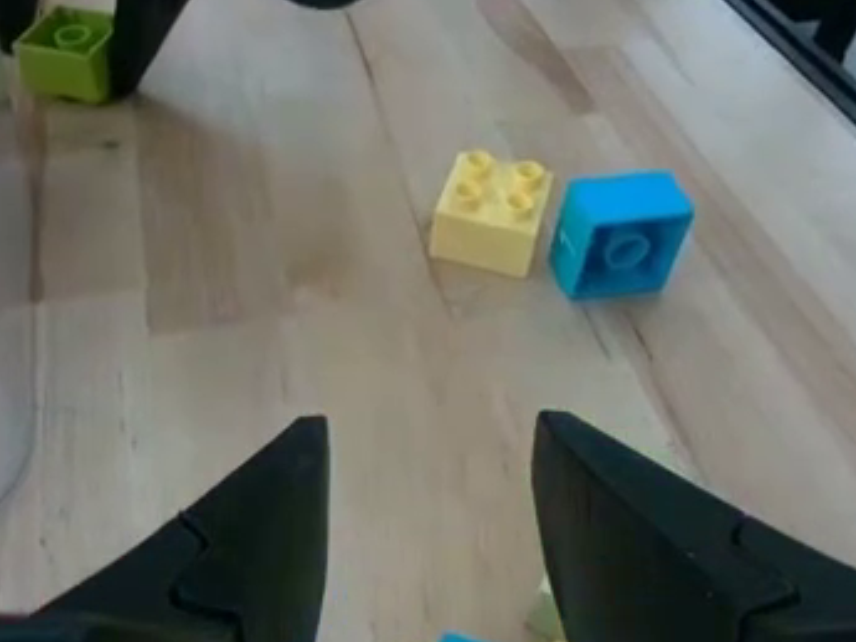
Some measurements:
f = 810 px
Sorting the green block at (63, 48) and the blue block at (624, 219) by pixel x in ascending order, which comes first, the green block at (63, 48) or the blue block at (624, 219)?
A: the green block B: the blue block
Answer:
A
To shift the view from the green block at (63, 48) toward the yellow block at (497, 189), should the camera pan left or right?
A: right B: left
Answer:
A
To keep clear of the blue block at (624, 219), should the operator jog the gripper to the right or left, as seen in the camera image?
A: left B: right
Answer:
A
